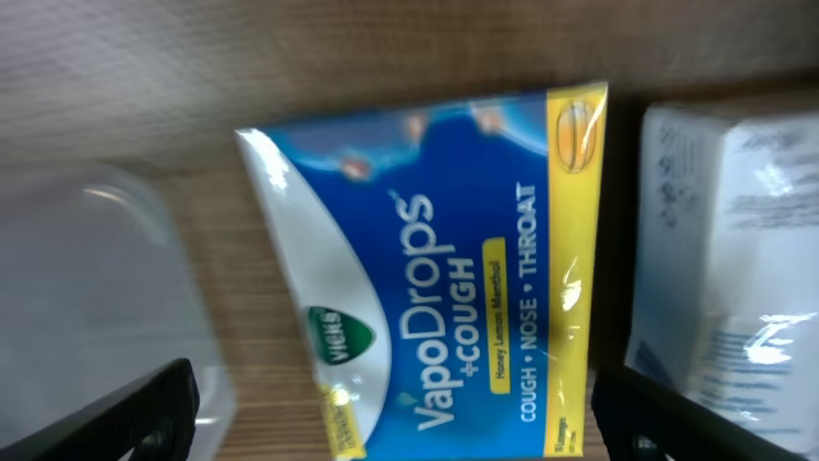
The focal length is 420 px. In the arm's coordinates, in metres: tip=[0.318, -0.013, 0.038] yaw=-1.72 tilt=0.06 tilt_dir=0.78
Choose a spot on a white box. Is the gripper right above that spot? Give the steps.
White box: at (730, 256)
Going straight down, the gripper lands at: (408, 331)
Offset right in the image ≈ 0.073 m
Offset up in the image ≈ 0.028 m
Image right, in the arm's axes = (cos(yaw), sin(yaw)) = (cos(-1.72), sin(-1.72)) = (-0.149, -0.989)
Image up, in the arm's axes = (-sin(yaw), cos(yaw)) = (0.989, -0.149)
Move = offset right × image right + offset up × image up = 0.073 × (-0.149, -0.989) + 0.028 × (0.989, -0.149) = (0.017, -0.076) m
Goal = tip + move = (0.318, -0.013) + (0.017, -0.076) = (0.335, -0.089) m
Length of the move = √(0.017² + (-0.076)²) = 0.078 m
Lined up (within 0.02 m)? 0.078 ≥ 0.02, so no
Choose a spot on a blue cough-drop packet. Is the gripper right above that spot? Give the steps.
Blue cough-drop packet: at (435, 282)
Going straight down, the gripper lands at: (408, 331)
Offset right in the image ≈ 0.007 m
Offset up in the image ≈ 0.015 m
Image right, in the arm's axes = (cos(yaw), sin(yaw)) = (cos(-1.72), sin(-1.72)) = (-0.149, -0.989)
Image up, in the arm's axes = (-sin(yaw), cos(yaw)) = (0.989, -0.149)
Move = offset right × image right + offset up × image up = 0.007 × (-0.149, -0.989) + 0.015 × (0.989, -0.149) = (0.014, -0.009) m
Goal = tip + move = (0.318, -0.013) + (0.014, -0.009) = (0.332, -0.022) m
Length of the move = √(0.014² + (-0.009)²) = 0.017 m
Lined up (within 0.02 m)? 0.017 < 0.02, so yes
